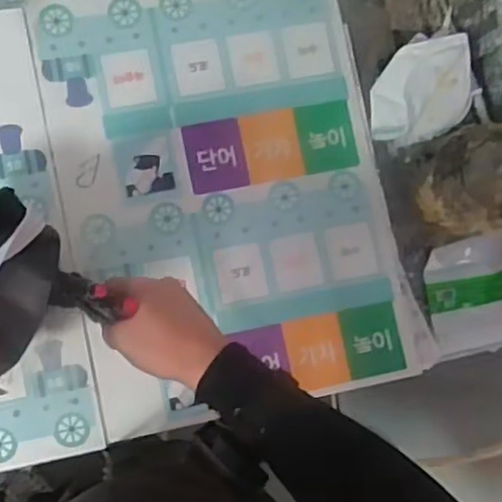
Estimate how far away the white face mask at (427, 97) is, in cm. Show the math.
Edge pixels: (420, 40), (419, 142)
Actual span ≈ 12.6 cm
Span in the image = √((420 − 419)² + (142 − 40)²) = 102 px
Focal length ≈ 630 px
Depth = focal length × actual span ÷ span in the image = 630 × 12.6 ÷ 102 = 77.8 cm
